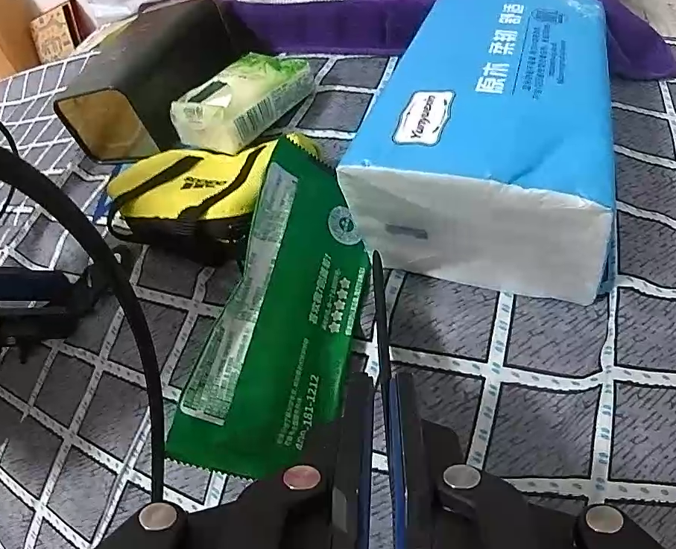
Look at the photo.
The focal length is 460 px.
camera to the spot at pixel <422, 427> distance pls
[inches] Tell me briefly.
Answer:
The spot at pixel <422, 427> lies at roughly 3.8 in from the camera.
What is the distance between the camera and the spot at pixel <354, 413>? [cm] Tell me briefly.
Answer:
The estimated depth of the spot at pixel <354, 413> from the camera is 10.1 cm.
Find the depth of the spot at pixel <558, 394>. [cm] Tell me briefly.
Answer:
Looking through the camera, the spot at pixel <558, 394> is about 13.6 cm away.
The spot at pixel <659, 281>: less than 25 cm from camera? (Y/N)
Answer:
Y
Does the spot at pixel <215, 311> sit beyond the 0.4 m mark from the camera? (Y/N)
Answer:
N
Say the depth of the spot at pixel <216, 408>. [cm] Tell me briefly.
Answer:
Seen from the camera, the spot at pixel <216, 408> lies at a depth of 13.0 cm.
